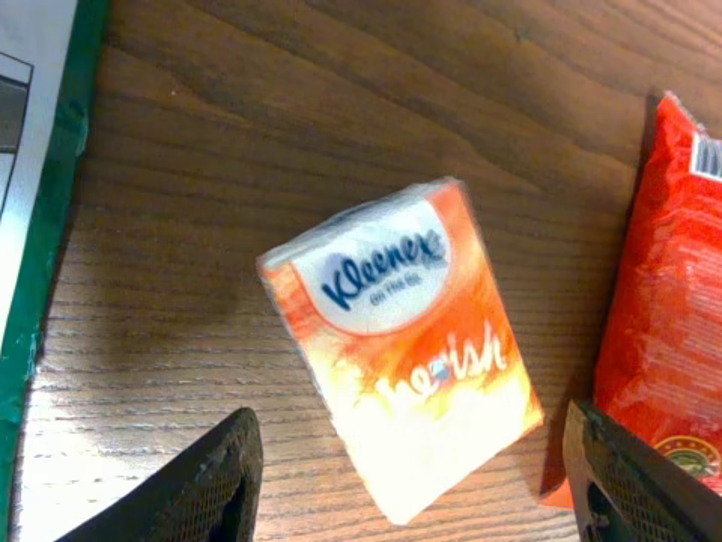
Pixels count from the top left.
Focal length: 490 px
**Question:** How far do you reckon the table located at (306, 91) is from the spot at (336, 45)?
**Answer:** ~1.6 centimeters

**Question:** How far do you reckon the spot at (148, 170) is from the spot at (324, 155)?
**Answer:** ~4.3 centimeters

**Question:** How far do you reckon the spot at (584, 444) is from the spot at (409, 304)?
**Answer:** ~4.7 centimeters

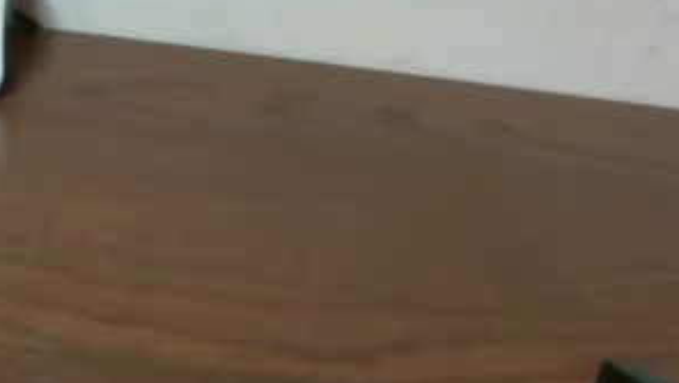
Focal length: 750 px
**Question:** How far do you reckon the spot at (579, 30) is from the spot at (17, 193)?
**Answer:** ~42.0 centimeters

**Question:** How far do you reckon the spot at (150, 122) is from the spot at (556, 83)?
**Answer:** ~31.9 centimeters

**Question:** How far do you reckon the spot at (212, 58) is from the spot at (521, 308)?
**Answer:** ~30.4 centimeters

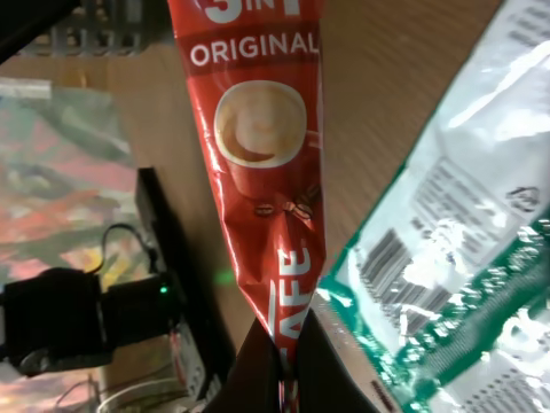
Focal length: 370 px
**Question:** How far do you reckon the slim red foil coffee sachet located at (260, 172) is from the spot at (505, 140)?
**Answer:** ~8.8 centimeters

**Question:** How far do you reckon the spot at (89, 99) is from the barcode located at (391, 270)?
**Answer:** ~79.7 centimeters

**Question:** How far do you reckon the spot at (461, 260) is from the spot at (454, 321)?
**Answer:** ~2.3 centimeters

